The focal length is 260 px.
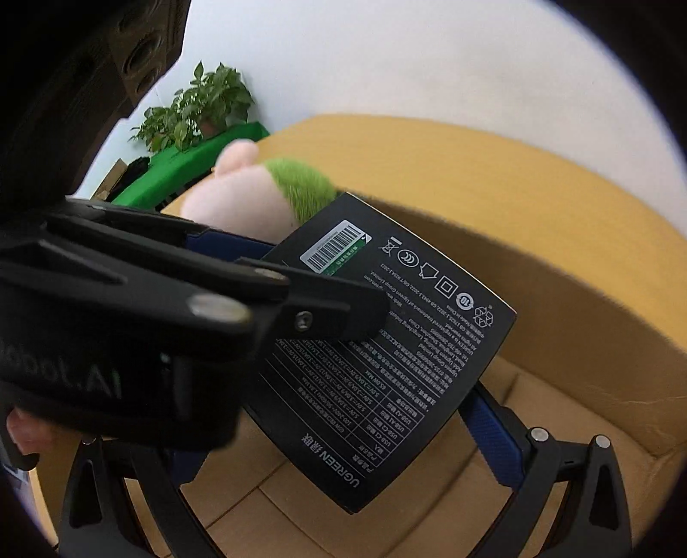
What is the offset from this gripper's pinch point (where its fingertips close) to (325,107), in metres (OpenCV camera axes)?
(-0.065, -0.617, 0.530)

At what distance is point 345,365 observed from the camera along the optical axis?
4.16 inches

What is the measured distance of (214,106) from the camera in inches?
28.58

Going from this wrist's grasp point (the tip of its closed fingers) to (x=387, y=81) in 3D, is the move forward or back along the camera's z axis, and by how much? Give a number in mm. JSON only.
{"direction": "forward", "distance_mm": 349}

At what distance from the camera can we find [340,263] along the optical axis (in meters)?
0.122

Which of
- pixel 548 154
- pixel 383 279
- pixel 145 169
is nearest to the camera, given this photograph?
pixel 383 279

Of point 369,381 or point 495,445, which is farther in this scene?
point 369,381

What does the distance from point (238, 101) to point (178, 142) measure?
0.327 metres

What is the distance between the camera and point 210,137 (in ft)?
2.868

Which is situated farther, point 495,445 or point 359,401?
point 359,401

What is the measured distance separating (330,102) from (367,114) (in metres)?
0.157

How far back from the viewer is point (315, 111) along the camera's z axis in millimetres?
694

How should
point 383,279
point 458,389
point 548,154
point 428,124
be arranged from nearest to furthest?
1. point 458,389
2. point 383,279
3. point 548,154
4. point 428,124

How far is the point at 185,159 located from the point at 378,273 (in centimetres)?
107.0

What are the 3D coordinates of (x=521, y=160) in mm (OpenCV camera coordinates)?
(266, -207, 297)

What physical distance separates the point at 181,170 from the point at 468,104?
96.6cm

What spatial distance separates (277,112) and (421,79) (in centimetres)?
60.7

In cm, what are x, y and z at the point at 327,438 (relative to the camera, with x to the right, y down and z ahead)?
(-0.8, 5.6, 9.4)

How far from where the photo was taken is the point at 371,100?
1.805ft

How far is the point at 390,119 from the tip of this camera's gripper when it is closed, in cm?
60.2

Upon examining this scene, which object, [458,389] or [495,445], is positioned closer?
[495,445]

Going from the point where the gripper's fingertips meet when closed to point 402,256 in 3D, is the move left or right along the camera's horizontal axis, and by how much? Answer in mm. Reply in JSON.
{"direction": "right", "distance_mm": 25}

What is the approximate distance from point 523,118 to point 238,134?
1.032 metres

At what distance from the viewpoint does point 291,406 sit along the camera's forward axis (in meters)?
0.099

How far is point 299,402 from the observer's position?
0.328 feet

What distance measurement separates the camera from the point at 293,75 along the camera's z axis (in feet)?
2.030

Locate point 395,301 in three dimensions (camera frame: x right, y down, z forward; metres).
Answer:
(0.021, 0.002, 0.112)
